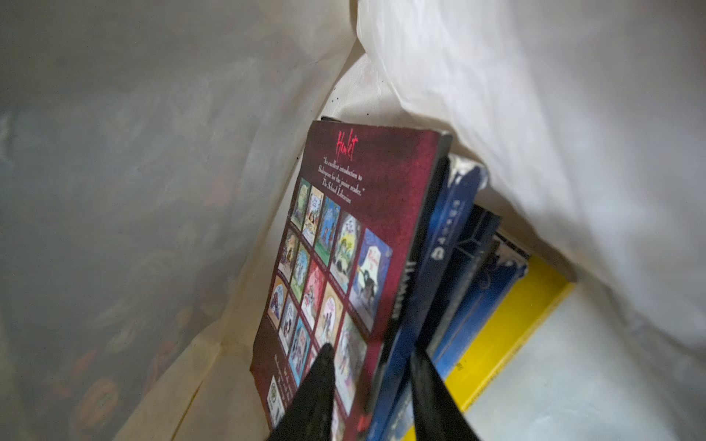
The TCP must translate sideways to align with the dark red book seen at (368, 181), by 0.2 cm right.
The along-axis distance from the fingertips to the dark red book seen at (368, 181) works out to 3.9 cm.
For pointing at the dark red book seen at (368, 181), the required shift in the wrist image is up.
To face the blue book seen at (467, 175) head-on, the hand should translate 3.1 cm right and 6.4 cm up.
The fingertips would draw level with the blue book seen at (467, 175) after a forward move of 1.0 cm.
